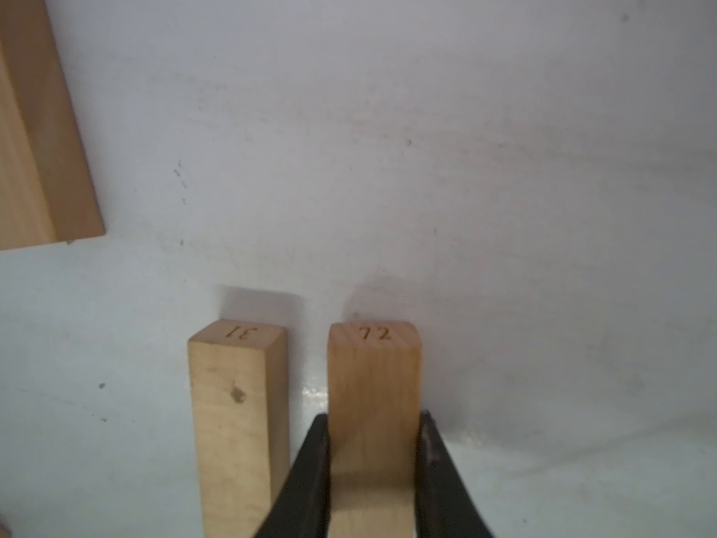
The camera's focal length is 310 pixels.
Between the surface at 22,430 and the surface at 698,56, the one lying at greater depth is the surface at 22,430.
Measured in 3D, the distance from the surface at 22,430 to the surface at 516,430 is 19.1 centimeters.
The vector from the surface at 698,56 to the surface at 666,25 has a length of 1.0 centimeters.
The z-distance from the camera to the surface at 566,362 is 8.7 centimeters.
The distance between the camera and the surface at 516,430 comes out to 9.5 centimeters.
